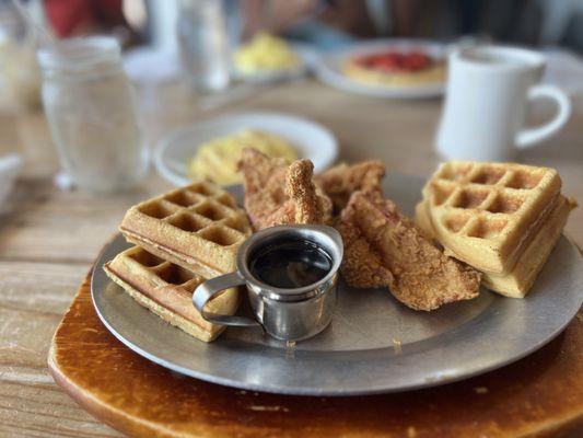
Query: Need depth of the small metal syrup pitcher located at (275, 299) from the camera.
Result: 45.3 centimeters from the camera.
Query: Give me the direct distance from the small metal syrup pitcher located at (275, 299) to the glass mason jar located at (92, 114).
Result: The distance is about 31.5 centimeters.
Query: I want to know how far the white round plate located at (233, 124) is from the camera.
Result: It's about 82.7 centimeters away.
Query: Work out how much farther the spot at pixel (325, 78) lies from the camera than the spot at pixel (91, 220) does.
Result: I'd say 29.5 centimeters.
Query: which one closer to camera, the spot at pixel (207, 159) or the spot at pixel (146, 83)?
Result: It's the spot at pixel (207, 159).
